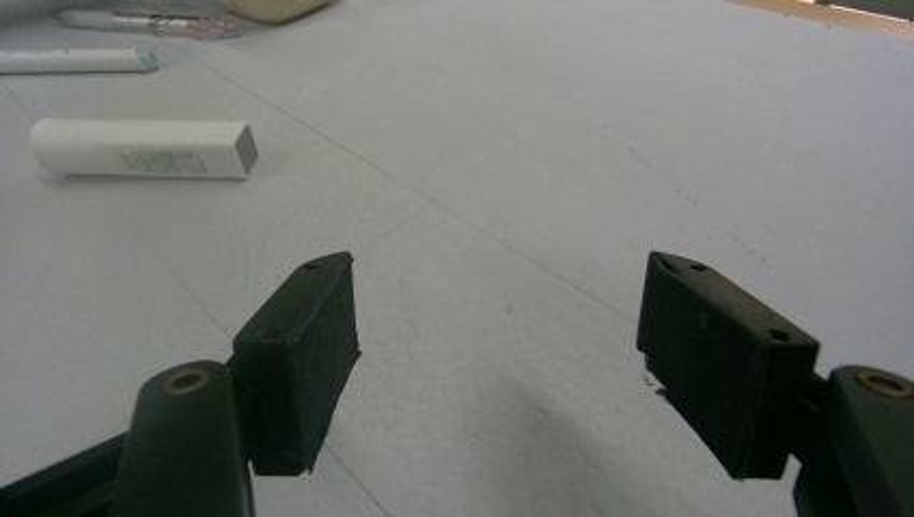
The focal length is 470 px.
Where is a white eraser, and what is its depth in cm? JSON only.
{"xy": [108, 147], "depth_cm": 19.7}
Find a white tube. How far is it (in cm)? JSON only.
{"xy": [72, 59], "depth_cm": 27.7}
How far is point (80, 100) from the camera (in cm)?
26.1
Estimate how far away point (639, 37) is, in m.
0.301
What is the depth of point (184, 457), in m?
0.052
